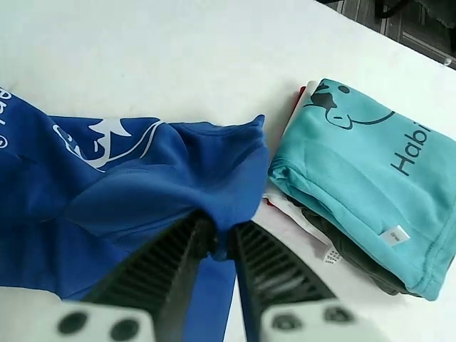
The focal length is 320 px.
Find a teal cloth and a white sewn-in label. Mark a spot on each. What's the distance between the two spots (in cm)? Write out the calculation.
Teal cloth: at (368, 167), depth ≈ 25.5 cm
White sewn-in label: at (396, 235), depth ≈ 23.3 cm
Offset across the image ≈ 5.0 cm
Depth offset = 25.5 - 23.3 = 2.2 cm
Straight-line distance = √(offset across the image² + depth offset²) = √(5.0² + 2.2²) = 5.5 cm
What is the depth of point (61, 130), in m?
0.256
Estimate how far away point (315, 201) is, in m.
0.236
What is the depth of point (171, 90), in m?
0.317
